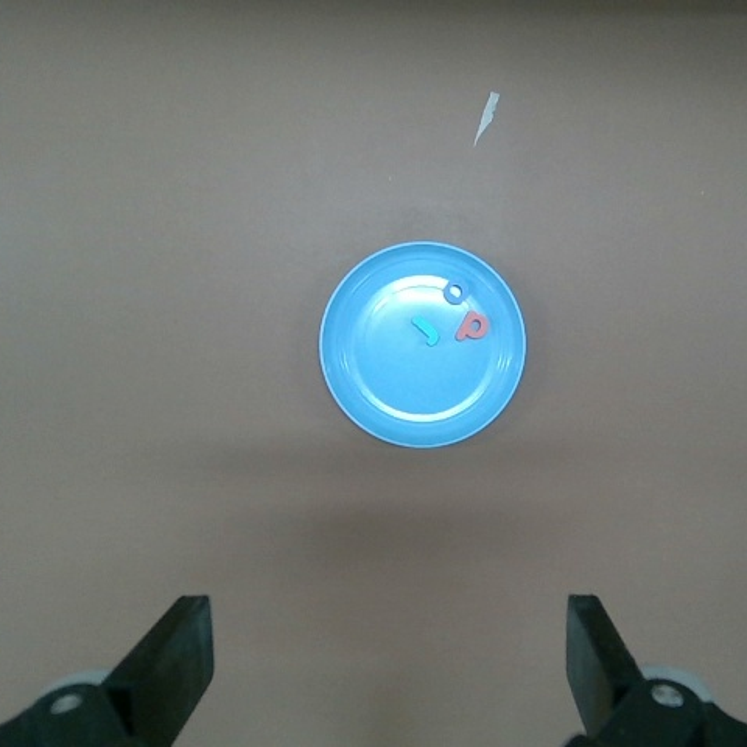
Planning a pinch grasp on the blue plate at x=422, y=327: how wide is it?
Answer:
Roughly 19.6 centimeters
